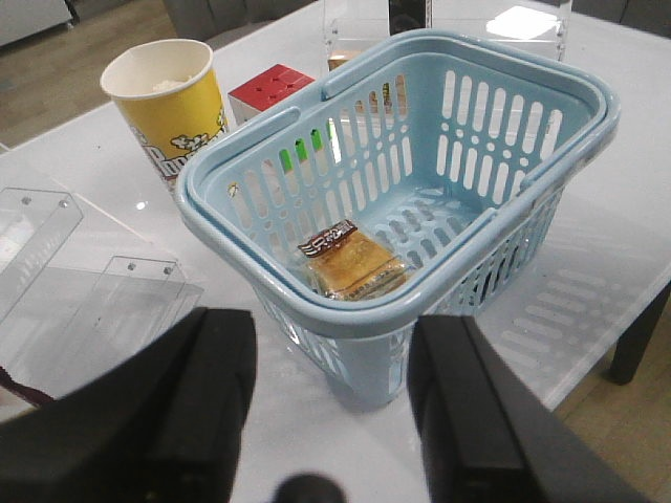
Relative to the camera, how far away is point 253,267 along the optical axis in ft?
1.072

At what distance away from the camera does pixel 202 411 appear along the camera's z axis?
0.082 metres

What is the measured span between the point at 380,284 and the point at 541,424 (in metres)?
0.398

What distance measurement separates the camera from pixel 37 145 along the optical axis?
31.51 inches

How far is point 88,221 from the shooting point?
2.178ft

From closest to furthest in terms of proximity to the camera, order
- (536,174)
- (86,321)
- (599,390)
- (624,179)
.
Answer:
(536,174) → (86,321) → (624,179) → (599,390)

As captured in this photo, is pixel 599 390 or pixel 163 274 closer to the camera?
pixel 163 274

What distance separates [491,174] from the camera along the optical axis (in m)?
0.532

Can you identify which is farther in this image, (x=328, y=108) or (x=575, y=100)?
(x=328, y=108)

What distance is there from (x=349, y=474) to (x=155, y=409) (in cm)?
37.3

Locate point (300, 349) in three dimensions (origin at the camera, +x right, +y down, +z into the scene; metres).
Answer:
(-0.034, 0.116, 0.492)

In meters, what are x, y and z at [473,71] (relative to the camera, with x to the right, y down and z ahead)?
(0.128, -0.147, 0.484)

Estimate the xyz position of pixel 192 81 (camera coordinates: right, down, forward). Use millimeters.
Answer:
(-143, -146, 514)

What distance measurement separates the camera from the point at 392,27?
692mm

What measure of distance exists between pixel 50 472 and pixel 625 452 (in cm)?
124.2

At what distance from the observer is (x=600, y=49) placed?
777 millimetres

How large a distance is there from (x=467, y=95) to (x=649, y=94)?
0.333 meters

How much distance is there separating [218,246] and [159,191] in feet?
1.239

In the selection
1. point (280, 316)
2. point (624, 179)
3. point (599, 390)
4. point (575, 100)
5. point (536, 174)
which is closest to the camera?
point (536, 174)

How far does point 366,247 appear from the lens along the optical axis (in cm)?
50.0

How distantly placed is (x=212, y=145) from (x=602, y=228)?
0.409 meters

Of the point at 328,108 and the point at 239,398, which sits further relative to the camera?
the point at 328,108

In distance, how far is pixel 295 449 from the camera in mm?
429
